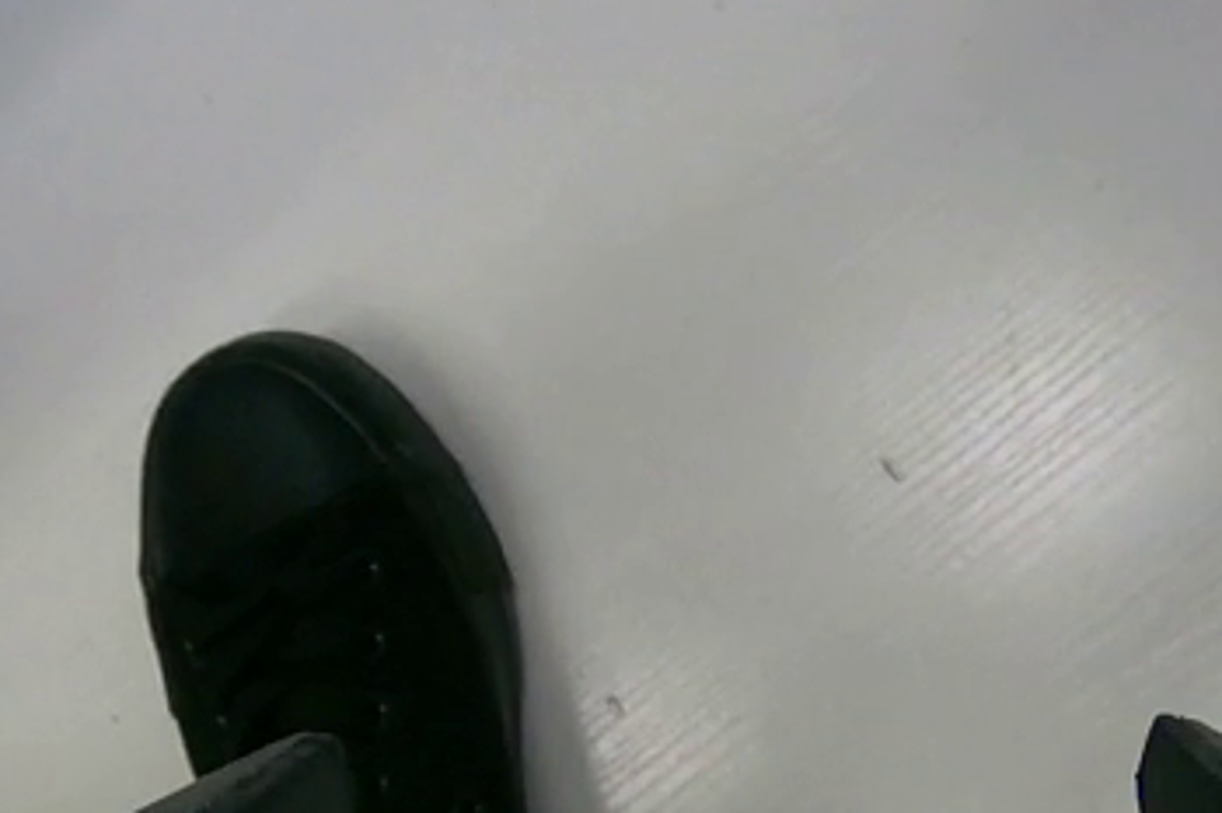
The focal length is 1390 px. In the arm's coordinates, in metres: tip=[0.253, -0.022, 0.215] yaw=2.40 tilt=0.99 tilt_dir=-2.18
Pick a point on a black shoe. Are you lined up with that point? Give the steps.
Black shoe: pixel (329, 577)
Spot straight below the gripper: (926, 739)
Error right in the image ≈ -0.132 m
Error up in the image ≈ 0.039 m
Image right, in the arm's axes = (cos(yaw), sin(yaw)) = (cos(2.40), sin(2.40)) = (-0.737, 0.675)
Image up, in the arm's axes = (-sin(yaw), cos(yaw)) = (-0.675, -0.737)
Move = error right × image right + error up × image up = -0.132 × (-0.737, 0.675) + 0.039 × (-0.675, -0.737) = (0.071, -0.118) m
Target = tip + move = (0.253, -0.022) + (0.071, -0.118) = (0.324, -0.140) m
Distance to move = √(0.071² + (-0.118)²) = 0.138 m
Lined up (within 0.02 m)? 0.138 ≥ 0.02, so no
